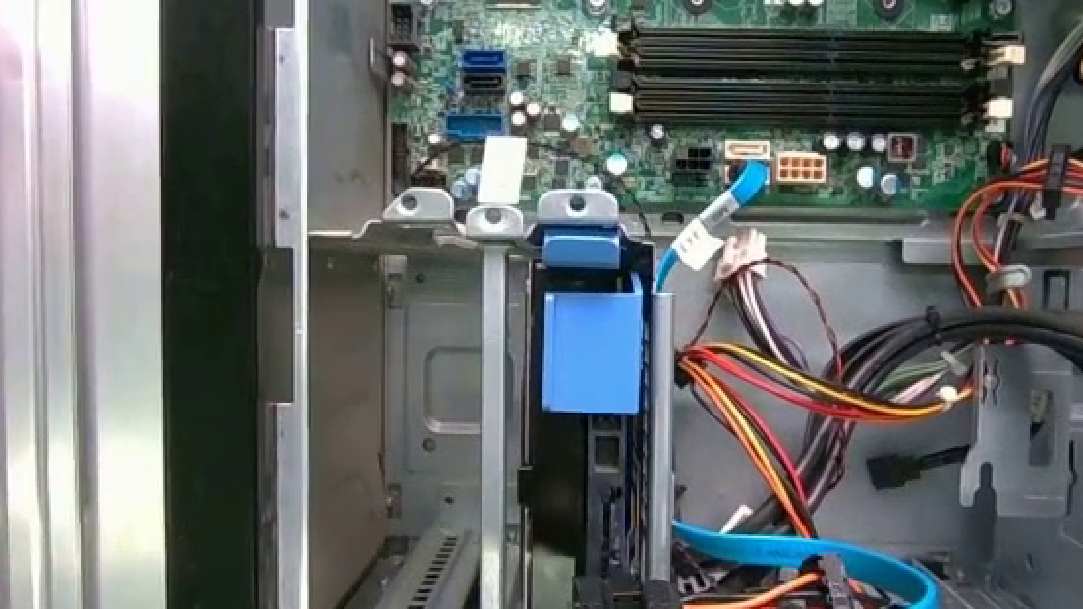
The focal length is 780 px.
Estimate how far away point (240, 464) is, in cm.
15.5
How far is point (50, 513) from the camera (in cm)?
33.3
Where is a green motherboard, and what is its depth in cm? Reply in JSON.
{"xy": [663, 6], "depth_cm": 30.3}
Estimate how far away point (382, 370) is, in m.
0.319
